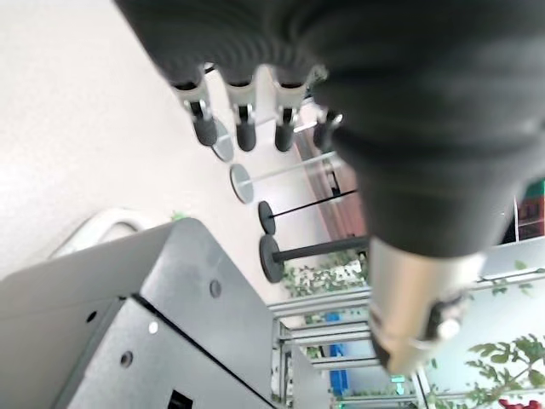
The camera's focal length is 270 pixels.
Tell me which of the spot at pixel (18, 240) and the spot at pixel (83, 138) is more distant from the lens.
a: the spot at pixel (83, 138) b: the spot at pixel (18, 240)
a
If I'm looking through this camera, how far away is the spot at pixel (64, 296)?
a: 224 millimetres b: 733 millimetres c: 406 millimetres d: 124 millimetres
a
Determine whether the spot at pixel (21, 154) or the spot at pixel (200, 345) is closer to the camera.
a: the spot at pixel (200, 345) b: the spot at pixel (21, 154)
a
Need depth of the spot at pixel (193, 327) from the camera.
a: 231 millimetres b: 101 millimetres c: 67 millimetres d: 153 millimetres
a
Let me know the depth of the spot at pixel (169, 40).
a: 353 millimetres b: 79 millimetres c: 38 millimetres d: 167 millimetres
b
